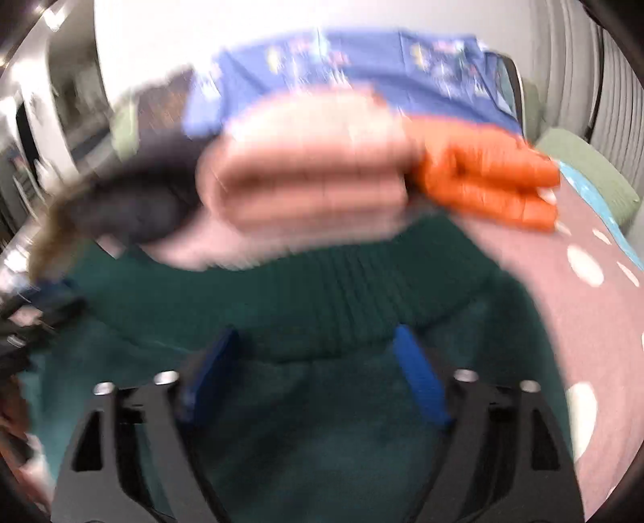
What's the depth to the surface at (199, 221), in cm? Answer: about 31.7 cm
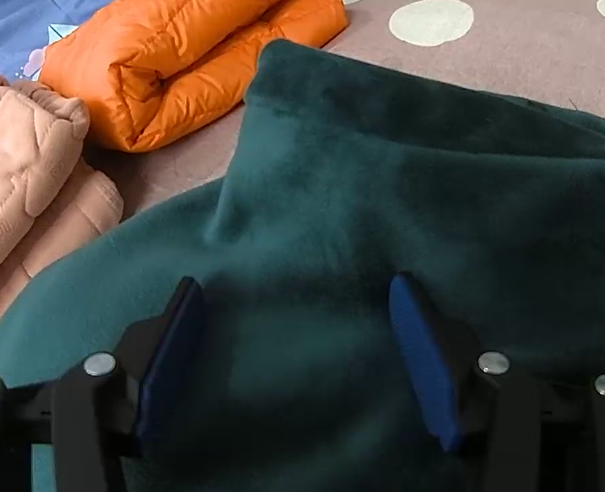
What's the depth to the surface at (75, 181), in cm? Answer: about 21.2 cm
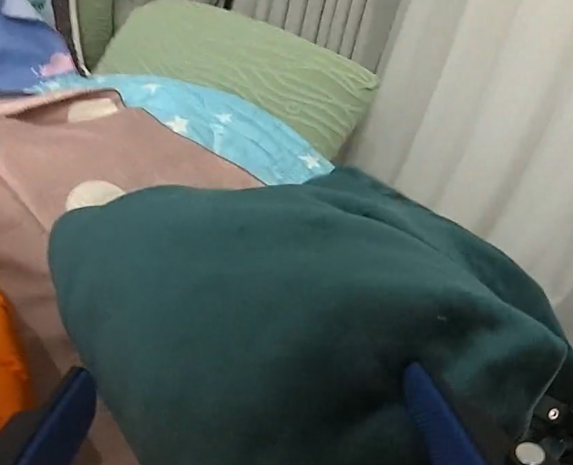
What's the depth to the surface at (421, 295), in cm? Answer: about 11.0 cm
